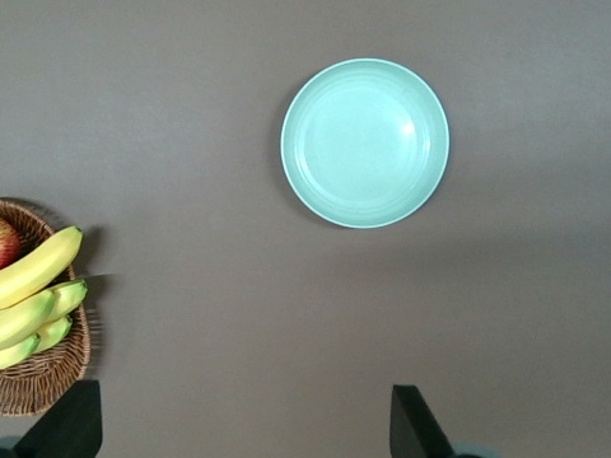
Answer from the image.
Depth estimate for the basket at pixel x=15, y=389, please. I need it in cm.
61.6 cm
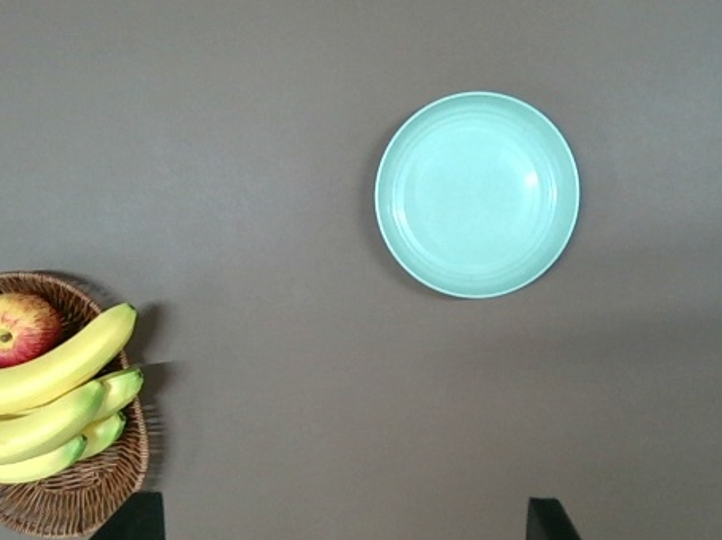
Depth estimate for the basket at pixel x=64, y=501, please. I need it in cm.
65.2 cm
